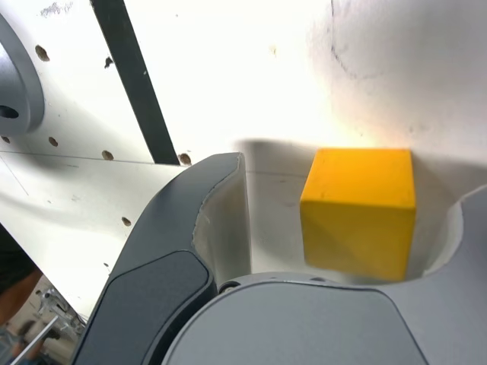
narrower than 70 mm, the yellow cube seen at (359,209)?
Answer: yes
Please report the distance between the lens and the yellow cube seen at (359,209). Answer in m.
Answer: roughly 0.107 m
